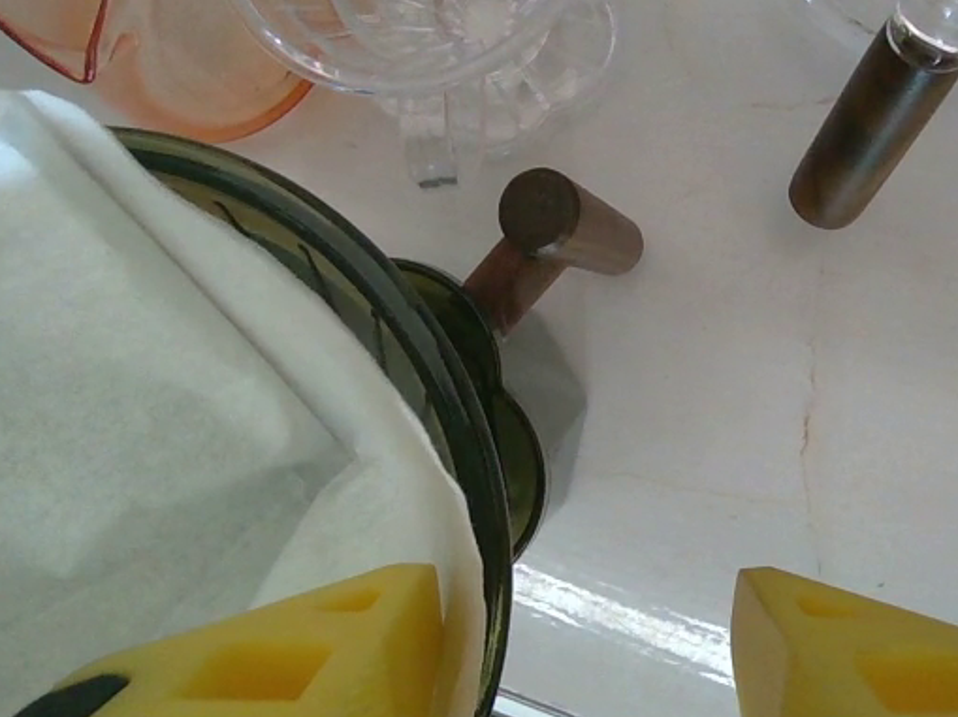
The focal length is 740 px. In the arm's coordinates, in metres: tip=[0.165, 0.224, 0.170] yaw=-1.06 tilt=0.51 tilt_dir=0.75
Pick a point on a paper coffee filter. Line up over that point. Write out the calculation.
Paper coffee filter: pixel (149, 452)
Going straight down, the gripper lands at: (646, 449)
Error right in the picture ≈ -0.064 m
Error up in the picture ≈ 0.017 m
Picture right, in the arm's axes = (cos(yaw), sin(yaw)) = (cos(-1.06), sin(-1.06)) = (0.489, -0.872)
Picture up, in the arm's axes = (-sin(yaw), cos(yaw)) = (0.872, 0.489)
Move = error right × picture right + error up × picture up = -0.064 × (0.489, -0.872) + 0.017 × (0.872, 0.489) = (-0.016, 0.064) m
Goal = tip + move = (0.165, 0.224) + (-0.016, 0.064) = (0.149, 0.288) m
Distance to move = √((-0.016)² + 0.064²) = 0.066 m
Already lined up (within 0.02 m)? 0.066 ≥ 0.02, so no
